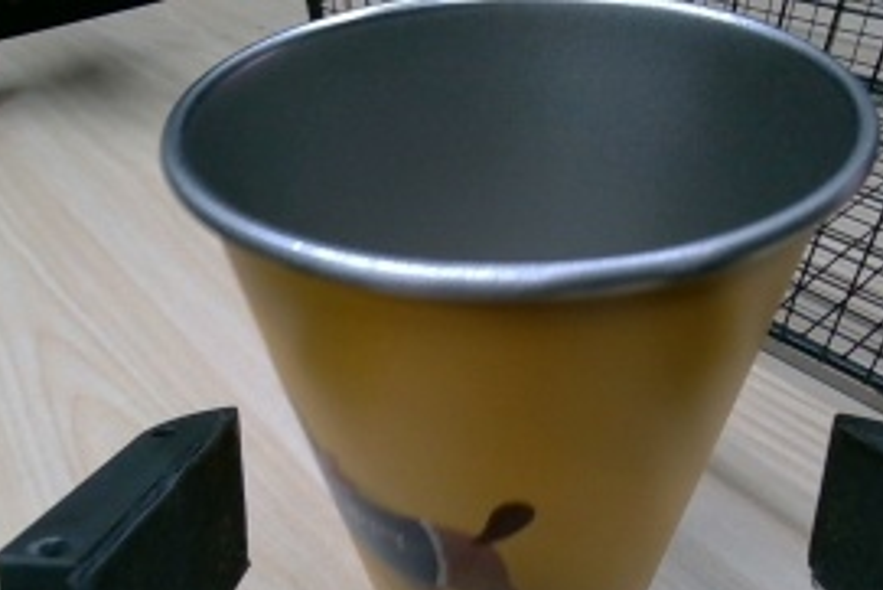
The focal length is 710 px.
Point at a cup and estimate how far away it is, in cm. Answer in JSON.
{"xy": [513, 187], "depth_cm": 13.1}
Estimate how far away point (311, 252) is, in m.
0.06
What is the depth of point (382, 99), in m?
0.12
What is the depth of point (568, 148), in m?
0.13
